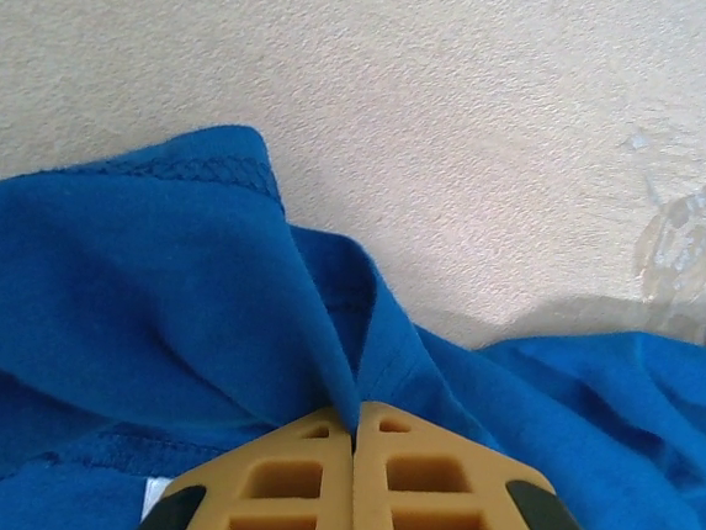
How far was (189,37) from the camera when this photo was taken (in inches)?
3.67

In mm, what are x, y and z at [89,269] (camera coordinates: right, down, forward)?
(-49, 1, 89)

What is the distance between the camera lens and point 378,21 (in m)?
0.107

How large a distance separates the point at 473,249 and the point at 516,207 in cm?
1.7

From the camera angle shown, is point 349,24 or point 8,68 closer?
point 8,68

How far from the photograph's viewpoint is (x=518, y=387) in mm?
128

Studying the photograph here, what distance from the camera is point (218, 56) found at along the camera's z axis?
3.77 inches

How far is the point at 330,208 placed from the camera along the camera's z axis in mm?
110

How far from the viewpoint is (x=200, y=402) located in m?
0.098

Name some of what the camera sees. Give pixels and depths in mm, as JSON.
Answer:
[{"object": "stitched hem", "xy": [168, 168], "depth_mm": 90}]

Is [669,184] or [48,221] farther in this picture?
[669,184]

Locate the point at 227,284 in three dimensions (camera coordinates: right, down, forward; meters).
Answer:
(-0.025, 0.004, 0.094)

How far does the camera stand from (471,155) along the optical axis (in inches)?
4.79

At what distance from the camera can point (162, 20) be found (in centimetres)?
9.1

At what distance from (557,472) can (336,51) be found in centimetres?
11.9

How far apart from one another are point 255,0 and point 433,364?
0.090m

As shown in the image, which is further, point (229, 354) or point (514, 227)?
point (514, 227)
